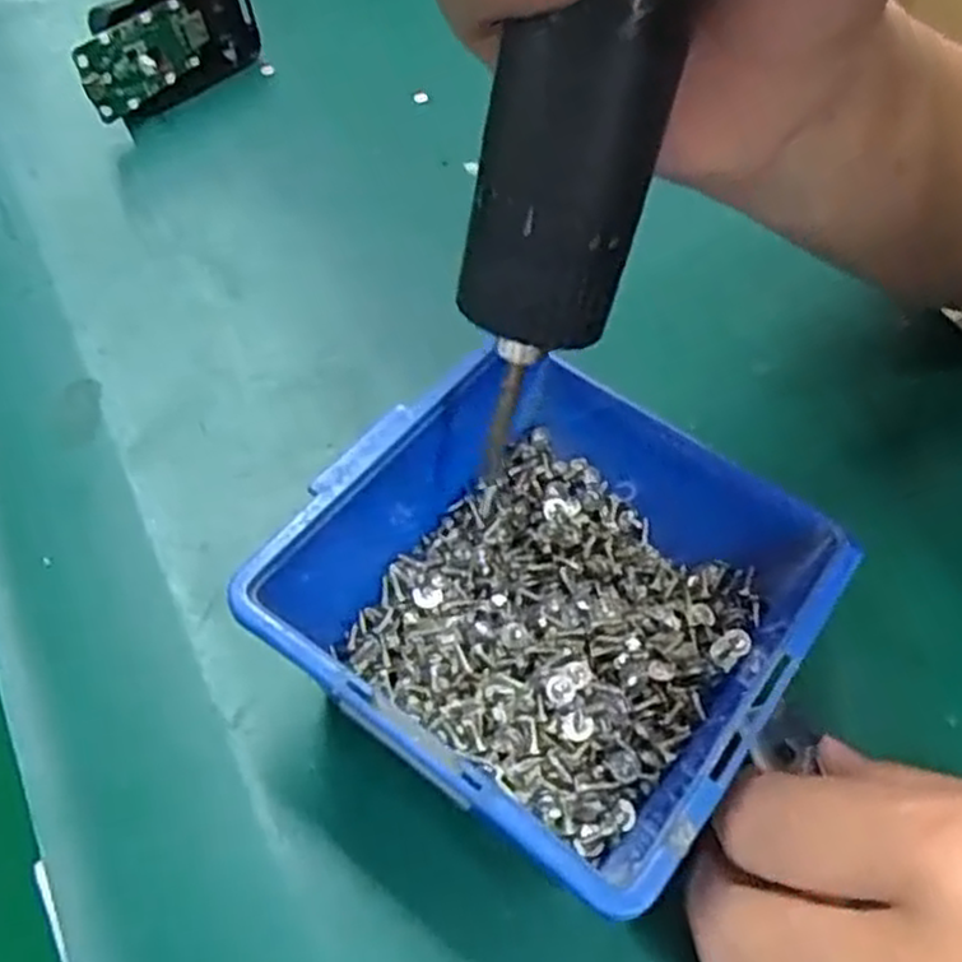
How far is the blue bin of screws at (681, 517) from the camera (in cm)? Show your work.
Edges: (322, 471), (732, 787)
True span ≈ 13.2 cm
Span in pixels = sqrt((732 - 322)^2 + (787 - 471)^2) = 518 px
Focal length ≈ 940 px
Distance = focal length * true span / span in pixels = 940 * 13.2 / 518 = 24.0 cm
